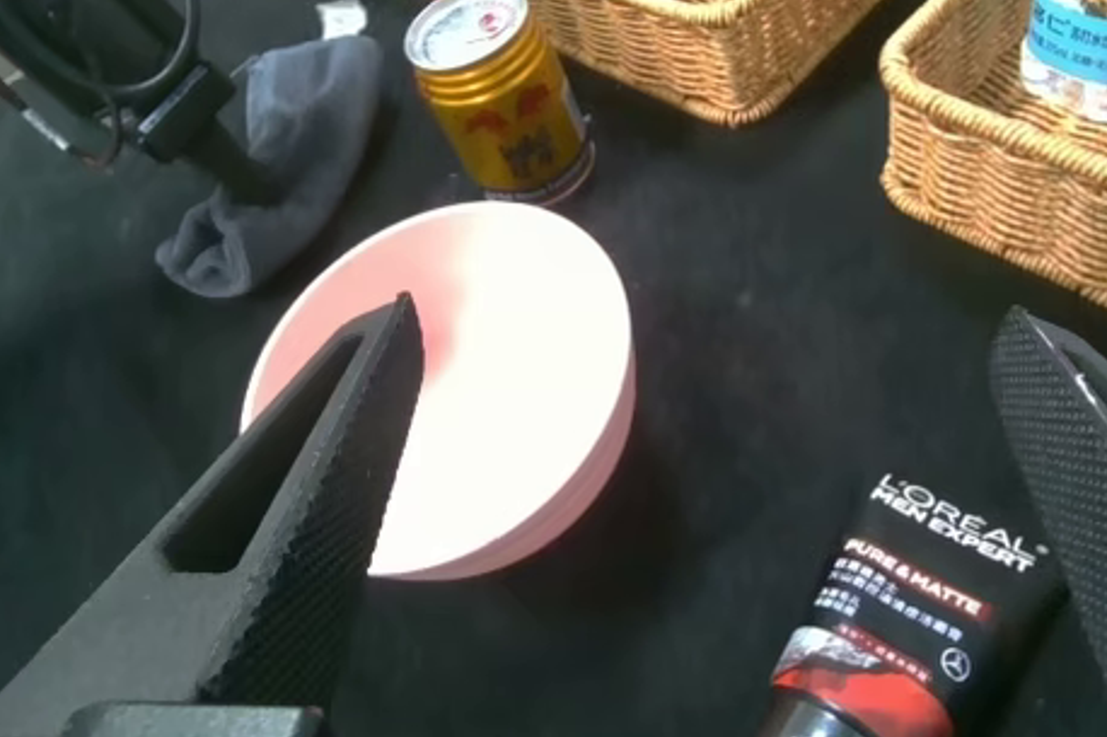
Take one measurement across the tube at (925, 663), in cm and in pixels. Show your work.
Real span ~ 5.6 cm
Opposite edges: (813, 605), (986, 696)
Span in the image = sqrt((986 - 813)**2 + (696 - 605)**2) = 195 px
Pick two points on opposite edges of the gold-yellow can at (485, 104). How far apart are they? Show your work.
Real span ~ 6.3 cm
Opposite edges: (442, 127), (562, 65)
Span in the image = sqrt((562 - 442)**2 + (127 - 65)**2) = 135 px
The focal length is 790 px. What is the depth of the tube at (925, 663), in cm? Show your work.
Depth = focal length * real span / span in the image = 790 * 5.6 / 195 = 22.7 cm
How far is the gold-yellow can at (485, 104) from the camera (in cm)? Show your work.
Depth = focal length * real span / span in the image = 790 * 6.3 / 135 = 36.9 cm
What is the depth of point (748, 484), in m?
0.304
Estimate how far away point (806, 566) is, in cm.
28.2
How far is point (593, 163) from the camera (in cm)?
41.8
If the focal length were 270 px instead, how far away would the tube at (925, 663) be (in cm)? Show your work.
Depth = focal length * real span / span in the image = 270 * 5.6 / 195 = 7.8 cm
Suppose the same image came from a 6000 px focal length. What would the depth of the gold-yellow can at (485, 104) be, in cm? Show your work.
Depth = focal length * real span / span in the image = 6000 * 6.3 / 135 = 280.0 cm
